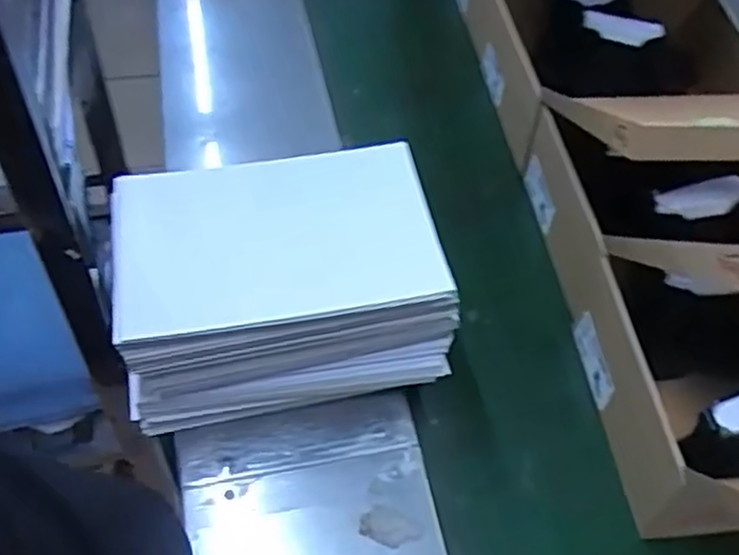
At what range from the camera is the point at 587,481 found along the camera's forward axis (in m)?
0.78

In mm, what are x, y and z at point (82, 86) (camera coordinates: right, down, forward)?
(-393, -261, 1042)

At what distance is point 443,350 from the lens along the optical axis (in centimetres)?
75.9

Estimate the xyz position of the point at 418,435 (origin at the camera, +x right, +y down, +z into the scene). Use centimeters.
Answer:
(4.9, 15.8, 76.2)

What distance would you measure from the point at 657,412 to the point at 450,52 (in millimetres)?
656

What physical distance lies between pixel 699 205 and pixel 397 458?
1.360ft

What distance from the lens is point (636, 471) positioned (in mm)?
749

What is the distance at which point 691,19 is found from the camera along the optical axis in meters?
1.14

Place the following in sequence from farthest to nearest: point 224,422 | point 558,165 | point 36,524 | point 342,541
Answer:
1. point 558,165
2. point 224,422
3. point 342,541
4. point 36,524

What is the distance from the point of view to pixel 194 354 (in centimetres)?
66.7

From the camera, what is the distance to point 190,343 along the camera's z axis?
65.5cm

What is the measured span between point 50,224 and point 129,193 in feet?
0.46

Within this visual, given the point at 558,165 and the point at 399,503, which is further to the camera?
the point at 558,165

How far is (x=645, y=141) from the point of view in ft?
2.40

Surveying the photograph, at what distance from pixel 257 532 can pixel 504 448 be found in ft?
0.90

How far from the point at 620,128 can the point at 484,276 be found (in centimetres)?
31.2

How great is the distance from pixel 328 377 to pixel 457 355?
139mm

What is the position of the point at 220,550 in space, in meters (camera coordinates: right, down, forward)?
(-0.134, 0.245, 0.682)

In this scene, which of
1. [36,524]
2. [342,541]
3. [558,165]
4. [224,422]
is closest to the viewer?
[36,524]

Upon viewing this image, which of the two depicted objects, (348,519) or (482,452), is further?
(482,452)

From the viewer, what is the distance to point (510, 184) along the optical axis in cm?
105.6

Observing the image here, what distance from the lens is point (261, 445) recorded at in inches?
29.40
